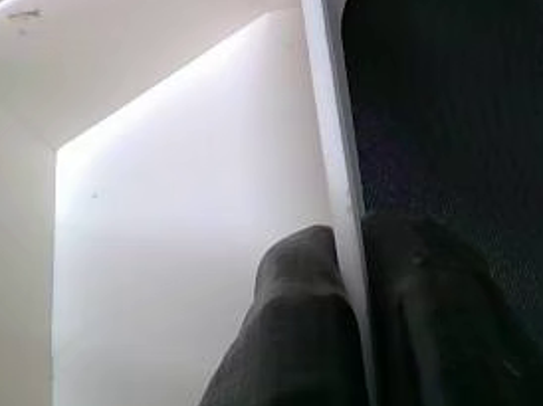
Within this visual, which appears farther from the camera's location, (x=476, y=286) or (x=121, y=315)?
(x=121, y=315)

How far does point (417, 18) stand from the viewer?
141 mm

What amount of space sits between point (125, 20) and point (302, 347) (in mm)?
87

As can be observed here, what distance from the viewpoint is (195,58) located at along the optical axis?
14.8 cm

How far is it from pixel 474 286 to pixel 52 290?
0.09 meters

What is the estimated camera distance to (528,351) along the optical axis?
6.8 centimetres

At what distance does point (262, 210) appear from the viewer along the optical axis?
0.13m

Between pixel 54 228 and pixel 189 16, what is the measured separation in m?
0.04

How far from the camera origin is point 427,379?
6.3cm

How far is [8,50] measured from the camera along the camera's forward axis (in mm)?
134

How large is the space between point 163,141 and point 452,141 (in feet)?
0.17

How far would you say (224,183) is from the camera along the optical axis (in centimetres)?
13.9

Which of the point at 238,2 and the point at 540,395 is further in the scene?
the point at 238,2

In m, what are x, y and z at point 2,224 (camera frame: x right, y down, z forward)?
(-0.045, 0.004, 0.136)

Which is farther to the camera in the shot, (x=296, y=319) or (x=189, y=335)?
(x=189, y=335)

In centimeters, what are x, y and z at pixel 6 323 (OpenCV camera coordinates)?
(-4.3, 1.9, 13.1)

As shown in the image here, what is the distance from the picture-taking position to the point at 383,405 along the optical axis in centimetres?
7.1

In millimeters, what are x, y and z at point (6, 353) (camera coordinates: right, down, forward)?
(-42, 24, 129)

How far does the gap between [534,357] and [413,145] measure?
0.07 m

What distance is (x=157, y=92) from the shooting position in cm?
15.0

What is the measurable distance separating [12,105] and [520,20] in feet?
0.29
